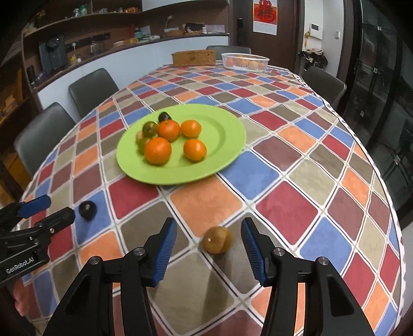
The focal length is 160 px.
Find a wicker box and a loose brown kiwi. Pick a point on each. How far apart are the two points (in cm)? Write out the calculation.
Wicker box: pixel (194, 57), depth ≈ 71.6 cm
Loose brown kiwi: pixel (217, 240), depth ≈ 13.5 cm
Difference across the image ≈ 74.6 cm
Depth difference = 71.6 − 13.5 = 58.1 cm
Total distance = √(difference across the image² + depth difference²) = √(74.6² + 58.1²) = 94.6 cm
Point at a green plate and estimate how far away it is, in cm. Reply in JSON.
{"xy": [227, 145], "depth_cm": 23.3}
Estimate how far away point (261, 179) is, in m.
0.207
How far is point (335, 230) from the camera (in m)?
0.149
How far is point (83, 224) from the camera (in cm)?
16.6
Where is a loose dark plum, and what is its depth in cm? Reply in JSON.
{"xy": [88, 210], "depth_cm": 16.2}
